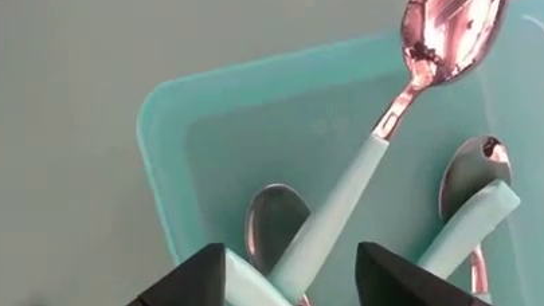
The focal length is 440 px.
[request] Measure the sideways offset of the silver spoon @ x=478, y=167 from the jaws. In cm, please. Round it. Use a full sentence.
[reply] The side-to-side move that centers the gripper on the silver spoon @ x=478, y=167 is 10 centimetres to the right.
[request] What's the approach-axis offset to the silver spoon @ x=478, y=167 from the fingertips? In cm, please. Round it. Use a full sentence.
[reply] To be level with the silver spoon @ x=478, y=167, the gripper must still advance 12 centimetres.
